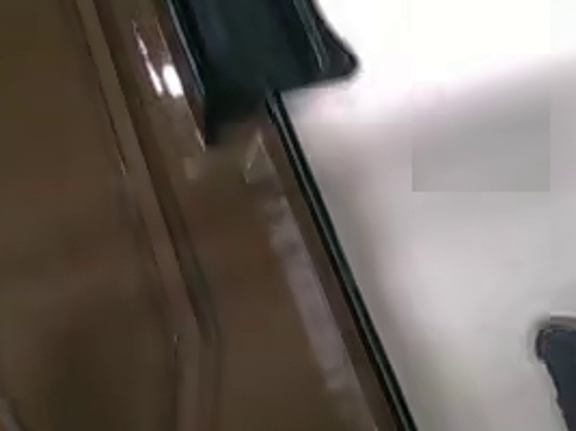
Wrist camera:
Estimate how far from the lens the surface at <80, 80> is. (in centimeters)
14.3 cm

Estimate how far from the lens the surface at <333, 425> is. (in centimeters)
11.6 cm

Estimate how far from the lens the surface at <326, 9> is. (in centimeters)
15.6 cm

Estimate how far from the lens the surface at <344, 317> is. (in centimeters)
12.5 cm

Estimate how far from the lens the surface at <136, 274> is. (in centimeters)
12.7 cm

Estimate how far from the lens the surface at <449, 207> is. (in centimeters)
13.7 cm

